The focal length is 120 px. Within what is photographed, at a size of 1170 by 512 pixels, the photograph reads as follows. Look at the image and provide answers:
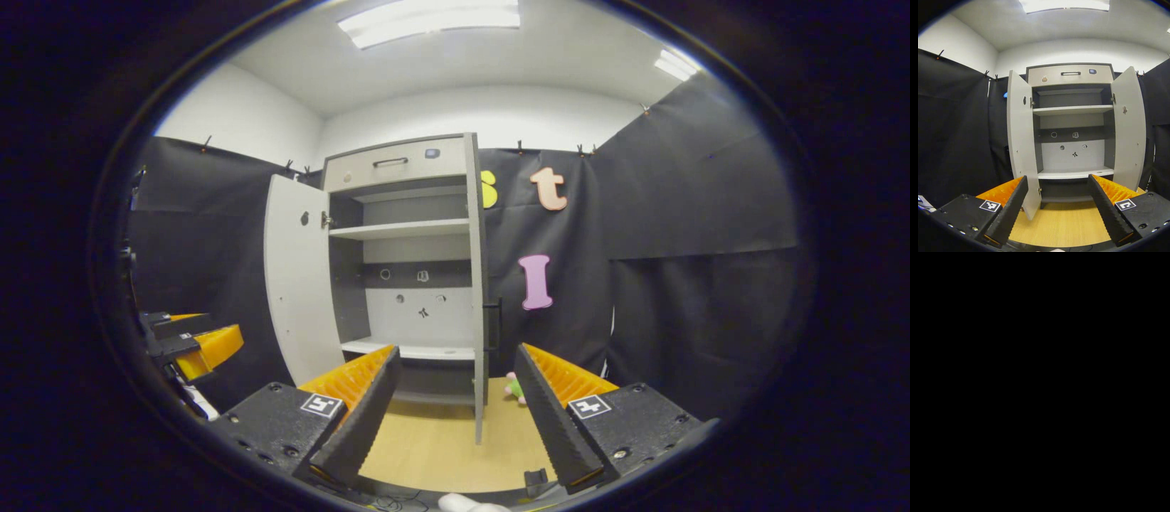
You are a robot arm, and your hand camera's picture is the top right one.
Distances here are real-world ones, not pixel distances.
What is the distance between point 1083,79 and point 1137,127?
1.396 ft

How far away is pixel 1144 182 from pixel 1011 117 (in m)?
1.449

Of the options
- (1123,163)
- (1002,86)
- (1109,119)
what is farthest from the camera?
(1002,86)

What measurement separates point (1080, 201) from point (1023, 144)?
554 mm

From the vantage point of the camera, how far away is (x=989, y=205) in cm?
6.6

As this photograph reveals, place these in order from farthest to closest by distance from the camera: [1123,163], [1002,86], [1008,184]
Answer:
[1002,86], [1123,163], [1008,184]

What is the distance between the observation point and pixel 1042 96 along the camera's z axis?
85.8cm

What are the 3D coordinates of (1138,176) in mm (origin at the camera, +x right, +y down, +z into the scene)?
(353, 225, 310)

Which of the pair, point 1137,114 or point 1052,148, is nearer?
point 1137,114

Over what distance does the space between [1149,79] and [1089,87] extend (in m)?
0.991

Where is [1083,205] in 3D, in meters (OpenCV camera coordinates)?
(0.250, 0.630, 0.605)

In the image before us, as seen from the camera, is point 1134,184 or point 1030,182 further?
point 1030,182

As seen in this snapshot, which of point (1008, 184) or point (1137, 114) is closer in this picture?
point (1008, 184)

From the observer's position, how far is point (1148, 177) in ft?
2.554

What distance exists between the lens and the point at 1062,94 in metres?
0.837

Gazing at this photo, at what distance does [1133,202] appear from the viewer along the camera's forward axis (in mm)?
52

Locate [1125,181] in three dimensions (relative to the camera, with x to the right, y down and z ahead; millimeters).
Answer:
(370, 299, 397)

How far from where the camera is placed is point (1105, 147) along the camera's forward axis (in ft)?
2.467

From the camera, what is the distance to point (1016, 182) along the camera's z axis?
0.133 metres

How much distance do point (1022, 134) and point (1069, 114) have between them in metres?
0.442

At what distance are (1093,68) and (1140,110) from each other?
437 mm

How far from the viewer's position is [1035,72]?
663mm

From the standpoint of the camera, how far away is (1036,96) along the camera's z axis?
2.520 ft
